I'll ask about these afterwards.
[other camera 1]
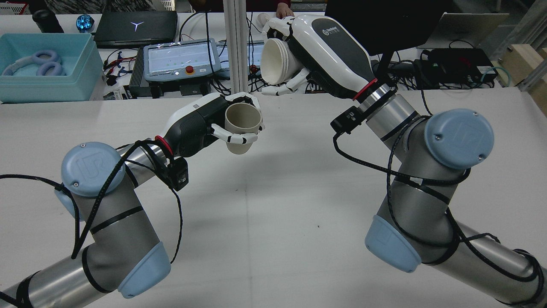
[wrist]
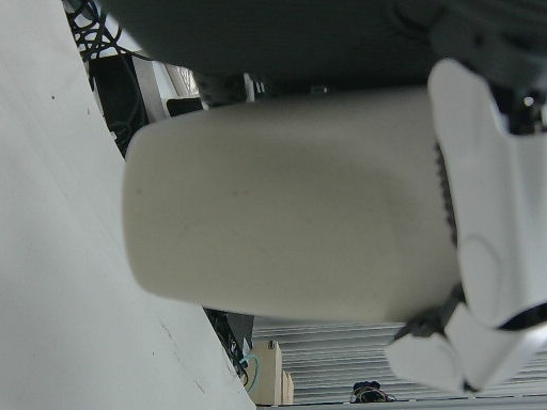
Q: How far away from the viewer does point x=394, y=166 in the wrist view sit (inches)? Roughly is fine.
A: 4
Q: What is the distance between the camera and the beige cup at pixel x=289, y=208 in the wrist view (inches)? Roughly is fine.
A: 4
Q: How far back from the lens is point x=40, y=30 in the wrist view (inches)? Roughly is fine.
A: 20
